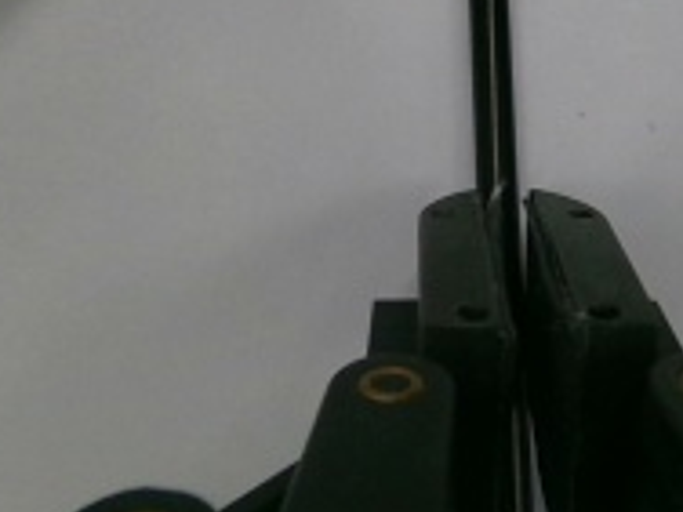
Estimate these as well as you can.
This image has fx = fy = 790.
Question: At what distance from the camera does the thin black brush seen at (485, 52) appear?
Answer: 11.3 cm

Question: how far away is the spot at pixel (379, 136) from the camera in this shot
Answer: 11.4 cm

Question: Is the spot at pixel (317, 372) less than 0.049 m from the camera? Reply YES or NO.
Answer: NO

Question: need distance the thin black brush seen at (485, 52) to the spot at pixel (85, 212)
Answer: 6.2 cm

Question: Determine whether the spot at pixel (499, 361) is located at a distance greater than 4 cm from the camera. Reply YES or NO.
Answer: YES

